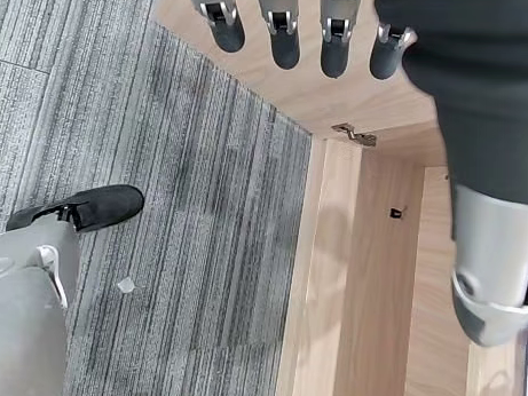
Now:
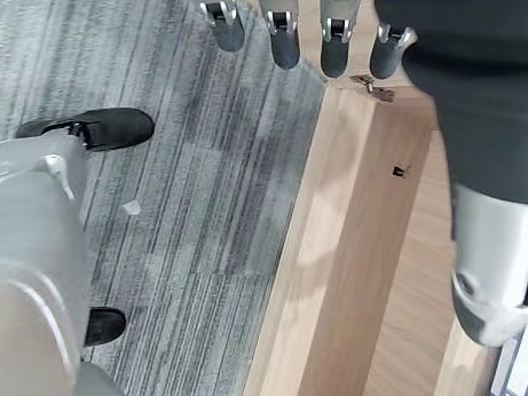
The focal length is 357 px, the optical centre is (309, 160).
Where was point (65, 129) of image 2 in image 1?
[55, 215]
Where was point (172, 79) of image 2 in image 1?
[159, 152]
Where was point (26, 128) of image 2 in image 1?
[17, 217]
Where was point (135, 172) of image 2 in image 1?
[127, 247]
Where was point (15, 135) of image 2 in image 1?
[6, 227]
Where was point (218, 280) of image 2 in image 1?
[221, 354]
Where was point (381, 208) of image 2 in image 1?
[384, 255]
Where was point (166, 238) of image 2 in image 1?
[163, 314]
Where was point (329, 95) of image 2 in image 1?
[315, 147]
